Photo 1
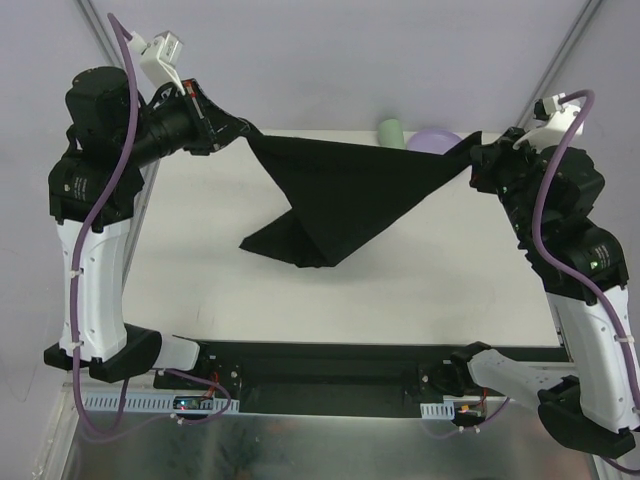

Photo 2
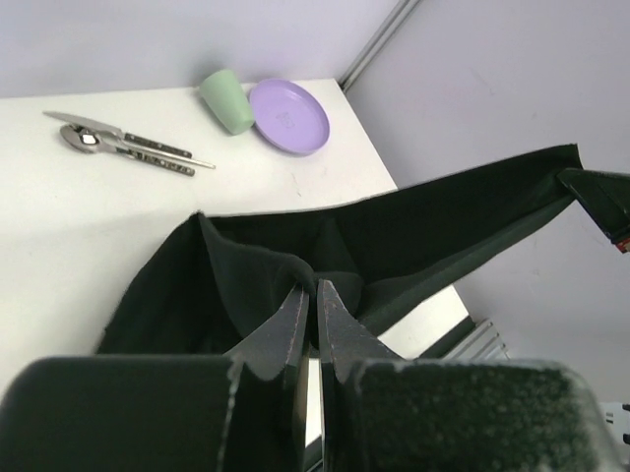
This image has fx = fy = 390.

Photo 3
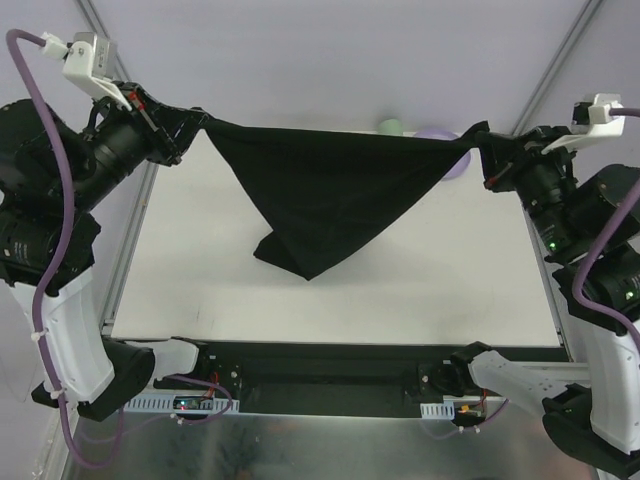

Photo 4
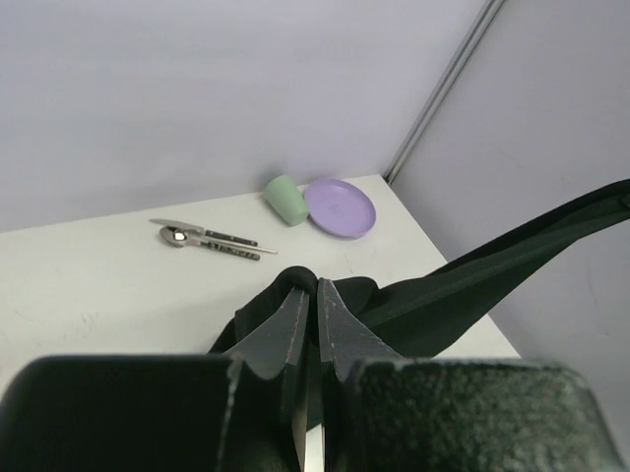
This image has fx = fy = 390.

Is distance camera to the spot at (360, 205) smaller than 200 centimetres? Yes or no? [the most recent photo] Yes.
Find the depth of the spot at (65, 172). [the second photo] It's 59.3 centimetres away.
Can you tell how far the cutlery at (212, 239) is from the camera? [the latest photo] Roughly 83.1 centimetres.
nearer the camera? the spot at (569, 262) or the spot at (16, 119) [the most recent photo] It's the spot at (16, 119).
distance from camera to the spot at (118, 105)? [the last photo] It's roughly 62.2 centimetres from the lens.
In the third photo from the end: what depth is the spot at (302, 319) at About 10.2 centimetres.
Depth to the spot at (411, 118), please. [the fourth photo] Roughly 104.3 centimetres from the viewpoint.
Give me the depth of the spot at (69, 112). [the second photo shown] Close to 63.2 centimetres.
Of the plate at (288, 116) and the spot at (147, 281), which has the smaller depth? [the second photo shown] The spot at (147, 281), I think.
